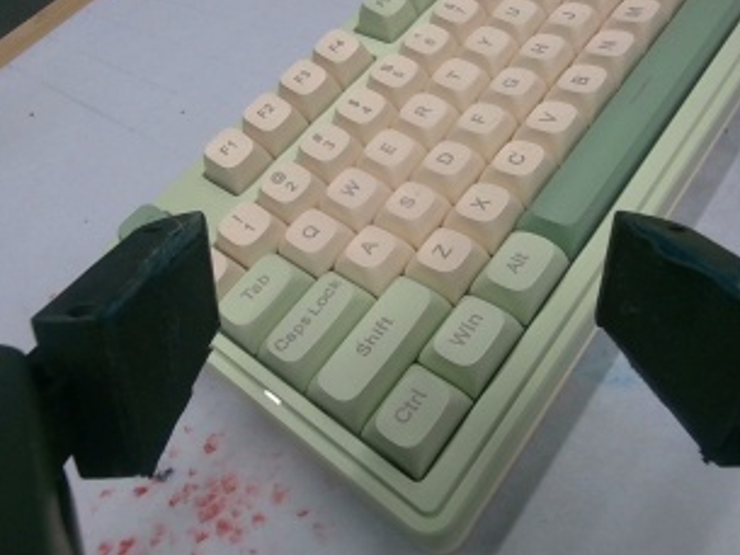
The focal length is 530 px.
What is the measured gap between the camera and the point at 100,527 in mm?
157

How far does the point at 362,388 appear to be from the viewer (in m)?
0.127

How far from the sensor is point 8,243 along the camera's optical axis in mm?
243

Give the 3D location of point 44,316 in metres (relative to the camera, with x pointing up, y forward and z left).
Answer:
(-0.005, 0.070, 0.043)

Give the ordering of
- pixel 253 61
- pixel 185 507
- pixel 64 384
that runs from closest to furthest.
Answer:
pixel 64 384 → pixel 185 507 → pixel 253 61

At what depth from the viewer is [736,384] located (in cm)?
7.2

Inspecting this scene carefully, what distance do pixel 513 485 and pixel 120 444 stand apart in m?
0.099

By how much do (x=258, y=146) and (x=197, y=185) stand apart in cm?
2.6

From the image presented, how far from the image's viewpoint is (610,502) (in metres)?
0.127

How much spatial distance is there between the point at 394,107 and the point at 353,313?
0.078 meters

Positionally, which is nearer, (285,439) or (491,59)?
(285,439)

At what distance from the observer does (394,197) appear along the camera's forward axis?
6.19 inches

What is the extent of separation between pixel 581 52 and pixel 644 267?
0.390 ft

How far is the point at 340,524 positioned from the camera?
14.0 cm

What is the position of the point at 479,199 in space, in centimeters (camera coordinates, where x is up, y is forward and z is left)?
(2.2, 14.9, -3.1)

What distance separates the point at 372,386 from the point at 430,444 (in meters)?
0.020

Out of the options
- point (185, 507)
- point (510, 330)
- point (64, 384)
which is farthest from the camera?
point (185, 507)

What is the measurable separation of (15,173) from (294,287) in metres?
0.211

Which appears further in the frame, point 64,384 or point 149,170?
point 149,170

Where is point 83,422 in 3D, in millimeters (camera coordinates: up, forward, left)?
(-20, 73, 40)

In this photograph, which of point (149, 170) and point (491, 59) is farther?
point (149, 170)

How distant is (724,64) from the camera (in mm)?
164

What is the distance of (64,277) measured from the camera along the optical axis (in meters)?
0.221
